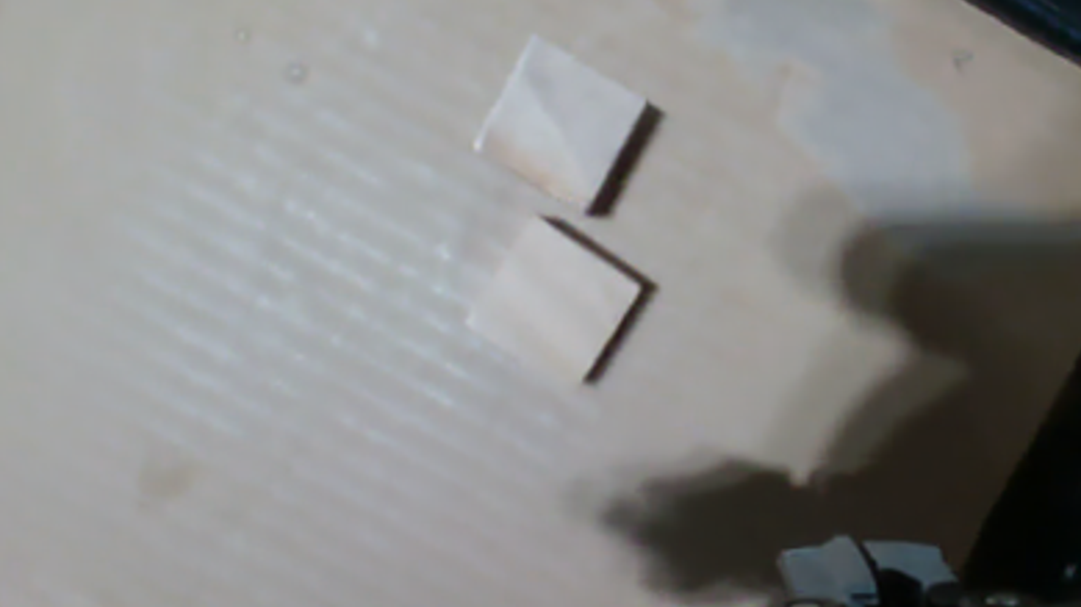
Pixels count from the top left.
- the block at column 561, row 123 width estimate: 0.030 m
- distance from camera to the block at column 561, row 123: 0.280 m
